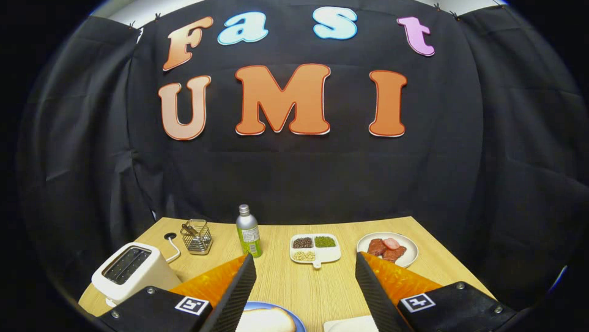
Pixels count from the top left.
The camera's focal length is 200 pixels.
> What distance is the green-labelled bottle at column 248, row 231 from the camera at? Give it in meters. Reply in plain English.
The estimated depth of the green-labelled bottle at column 248, row 231 from the camera is 0.523 m.
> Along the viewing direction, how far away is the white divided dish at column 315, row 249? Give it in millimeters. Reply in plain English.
Seen from the camera, the white divided dish at column 315, row 249 lies at a depth of 579 mm.
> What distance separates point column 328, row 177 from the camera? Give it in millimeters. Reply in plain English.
The distance between the lens and point column 328, row 177 is 787 mm.
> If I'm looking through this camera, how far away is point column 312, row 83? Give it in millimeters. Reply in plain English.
Point column 312, row 83 is at a depth of 686 mm.
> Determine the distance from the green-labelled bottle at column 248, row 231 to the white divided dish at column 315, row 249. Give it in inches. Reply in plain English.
In the real scene, the green-labelled bottle at column 248, row 231 and the white divided dish at column 315, row 249 are separated by 8.7 in, point to point.
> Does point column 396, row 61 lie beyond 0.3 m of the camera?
Yes
